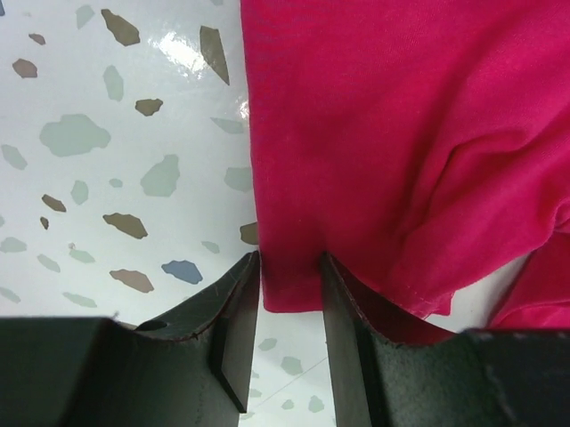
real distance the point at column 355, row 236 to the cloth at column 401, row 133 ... 44 millimeters
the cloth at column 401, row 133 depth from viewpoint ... 123 millimeters
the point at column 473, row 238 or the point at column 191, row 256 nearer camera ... The point at column 473, row 238
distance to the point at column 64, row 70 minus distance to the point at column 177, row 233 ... -30 millimeters
